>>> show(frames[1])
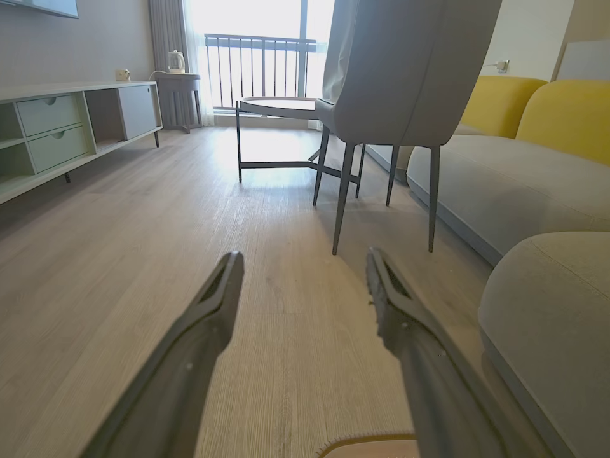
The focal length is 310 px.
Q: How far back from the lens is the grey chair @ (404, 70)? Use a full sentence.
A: From the viewpoint of this photo, the grey chair @ (404, 70) is 2.9 ft away.
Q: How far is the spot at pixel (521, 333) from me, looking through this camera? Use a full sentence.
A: The range from the camera to the spot at pixel (521, 333) is 1.9 ft.
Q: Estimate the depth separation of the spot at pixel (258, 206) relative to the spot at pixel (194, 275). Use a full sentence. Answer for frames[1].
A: Along the optical axis, the spot at pixel (258, 206) is offset behind the spot at pixel (194, 275) by 1.8 ft.
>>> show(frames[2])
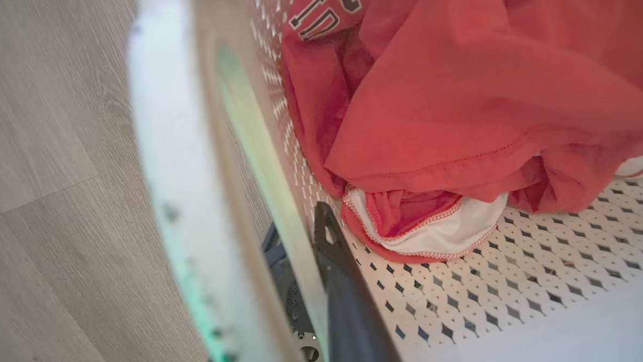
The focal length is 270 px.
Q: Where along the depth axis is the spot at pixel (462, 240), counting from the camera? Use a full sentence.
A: The distance between the camera and the spot at pixel (462, 240) comes out to 0.5 ft.
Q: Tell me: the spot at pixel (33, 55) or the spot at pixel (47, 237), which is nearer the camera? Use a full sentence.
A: Out of the spot at pixel (33, 55) and the spot at pixel (47, 237), closest to the camera is the spot at pixel (33, 55).
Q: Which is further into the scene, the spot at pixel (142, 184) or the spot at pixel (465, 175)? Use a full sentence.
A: In this photo, of the spot at pixel (142, 184) and the spot at pixel (465, 175), the more distant one is the spot at pixel (142, 184).
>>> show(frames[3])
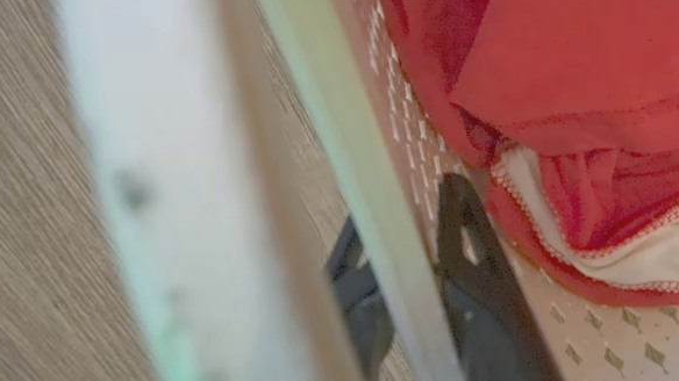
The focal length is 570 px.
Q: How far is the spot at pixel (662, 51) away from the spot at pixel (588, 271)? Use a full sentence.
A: Going straight from the spot at pixel (662, 51) to the spot at pixel (588, 271) covers 0.2 ft.
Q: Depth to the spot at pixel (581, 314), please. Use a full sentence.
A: The spot at pixel (581, 314) has a depth from the camera of 0.5 ft.
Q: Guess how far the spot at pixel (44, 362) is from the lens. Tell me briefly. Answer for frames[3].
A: The depth of the spot at pixel (44, 362) is 0.9 ft.
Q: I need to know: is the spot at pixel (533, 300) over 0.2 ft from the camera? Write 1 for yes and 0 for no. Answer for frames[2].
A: 1
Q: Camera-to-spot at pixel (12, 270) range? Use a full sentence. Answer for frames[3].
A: The image puts the spot at pixel (12, 270) at a depth of 0.9 ft.
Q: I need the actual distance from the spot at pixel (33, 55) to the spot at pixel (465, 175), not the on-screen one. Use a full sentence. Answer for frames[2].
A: The straight-line distance between the spot at pixel (33, 55) and the spot at pixel (465, 175) is 1.7 ft.
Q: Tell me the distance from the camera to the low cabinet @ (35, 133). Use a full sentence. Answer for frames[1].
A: In camera coordinates, the low cabinet @ (35, 133) has a depth of 4.5 ft.
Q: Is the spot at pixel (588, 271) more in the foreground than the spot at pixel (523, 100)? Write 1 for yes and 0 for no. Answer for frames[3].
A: 0
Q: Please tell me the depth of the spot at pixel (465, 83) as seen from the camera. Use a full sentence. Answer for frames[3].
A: The distance between the lens and the spot at pixel (465, 83) is 0.4 ft.
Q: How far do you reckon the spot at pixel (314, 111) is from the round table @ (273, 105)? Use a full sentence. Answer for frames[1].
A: Taking depth into account, the spot at pixel (314, 111) and the round table @ (273, 105) are 0.9 ft apart.
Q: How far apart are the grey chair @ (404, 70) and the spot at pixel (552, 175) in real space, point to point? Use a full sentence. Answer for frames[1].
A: The 3D distance between the grey chair @ (404, 70) and the spot at pixel (552, 175) comes to 1.9 ft.
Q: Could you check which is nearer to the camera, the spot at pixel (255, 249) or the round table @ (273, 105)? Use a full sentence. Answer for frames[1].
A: Of the spot at pixel (255, 249) and the round table @ (273, 105), nearest the camera position is the spot at pixel (255, 249).
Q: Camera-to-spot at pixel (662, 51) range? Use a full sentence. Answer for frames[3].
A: The estimated depth of the spot at pixel (662, 51) from the camera is 0.4 ft.
